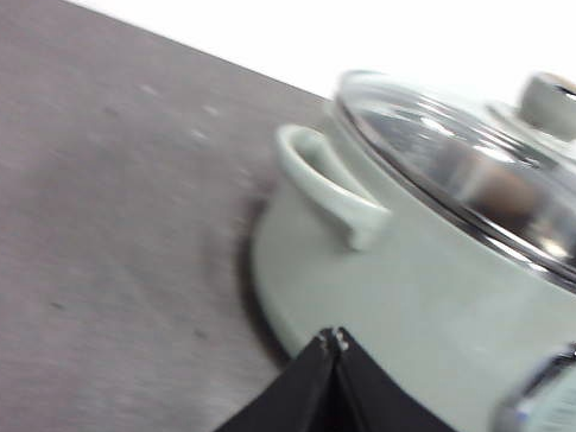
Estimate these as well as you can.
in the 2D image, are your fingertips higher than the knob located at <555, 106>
no
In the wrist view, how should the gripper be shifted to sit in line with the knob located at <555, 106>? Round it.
12 cm right and 4 cm up
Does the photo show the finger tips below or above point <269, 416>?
above
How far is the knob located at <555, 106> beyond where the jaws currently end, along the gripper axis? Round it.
18 cm
